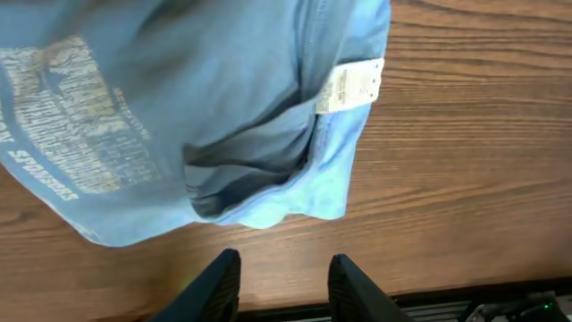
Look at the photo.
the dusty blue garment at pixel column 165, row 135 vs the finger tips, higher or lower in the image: Higher
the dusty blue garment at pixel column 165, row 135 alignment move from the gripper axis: Left: 2.7 inches / up: 0.5 inches
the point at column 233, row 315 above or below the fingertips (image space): Below
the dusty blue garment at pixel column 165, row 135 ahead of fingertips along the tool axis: 3.3 inches
